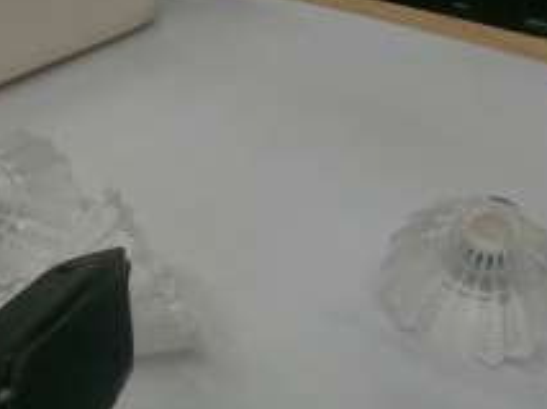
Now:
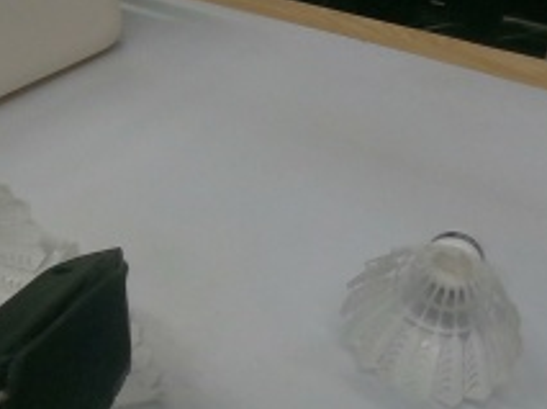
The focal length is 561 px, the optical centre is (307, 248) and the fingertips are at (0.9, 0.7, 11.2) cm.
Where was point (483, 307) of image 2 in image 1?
[524, 268]
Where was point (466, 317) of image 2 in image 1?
[505, 280]
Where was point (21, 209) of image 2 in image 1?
[62, 165]
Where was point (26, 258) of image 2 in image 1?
[64, 215]
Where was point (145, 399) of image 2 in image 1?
[184, 348]
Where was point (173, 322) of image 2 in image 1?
[209, 279]
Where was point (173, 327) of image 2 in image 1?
[209, 284]
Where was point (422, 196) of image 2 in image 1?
[459, 165]
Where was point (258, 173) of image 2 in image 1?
[291, 142]
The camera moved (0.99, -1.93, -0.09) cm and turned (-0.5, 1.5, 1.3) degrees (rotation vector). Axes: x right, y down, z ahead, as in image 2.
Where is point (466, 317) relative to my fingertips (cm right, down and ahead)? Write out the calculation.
Same point in image 1: (505, 280)
Lens distortion: small
Without the rotation = (505, 280) rotated by (0.5, -1.5, -1.3) degrees = (489, 271)
Disparity in y = 271 - 317 = -46 px
Pixels from centre = 271 - 248 = 23 px
Depth = (focal length × move down - pixels from centre × move ahead) / disparity = (561 × (-1.93) - 23 × (-0.09)) / (-46) = (-1082.73 - (-2.07)) / (-46) = -1080.66 / (-46) = 23.5 cm
Right of the camera = (x - centre x) × depth / focal length = (466 - 307) × 23.5 / 561 = 6.7 cm
Down from the camera = (y - centre y) × depth / focal length = (317 - 248) × 23.5 / 561 = 2.9 cm
Offset = (right, down, depth) - fingertips = (6.7, 2.9, 23.5) - (0.9, 0.7, 11.2) = (5.8, 2.2, 12.3) cm
Between the fingers? no
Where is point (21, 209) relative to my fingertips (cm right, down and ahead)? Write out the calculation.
Same point in image 1: (62, 165)
Lens distortion: small
Without the rotation = (62, 165) rotated by (0.5, -1.5, -1.3) degrees = (42, 165)
Disparity in y = 165 - 209 = -44 px
Pixels from centre = 165 - 248 = -83 px
Depth = (focal length × move down - pixels from centre × move ahead) / disparity = (561 × (-1.93) - (-83) × (-0.09)) / (-44) = (-1082.73 - 7.47) / (-44) = -1090.2 / (-44) = 24.8 cm
Right of the camera = (x - centre x) × depth / focal length = (21 - 307) × 24.8 / 561 = -12.6 cm
Down from the camera = (y - centre y) × depth / focal length = (209 - 248) × 24.8 / 561 = -1.7 cm
Offset = (right, down, depth) - fingertips = (-12.6, -1.7, 24.8) - (0.9, 0.7, 11.2) = (-13.5, -2.4, 13.6) cm
Between the fingers? no
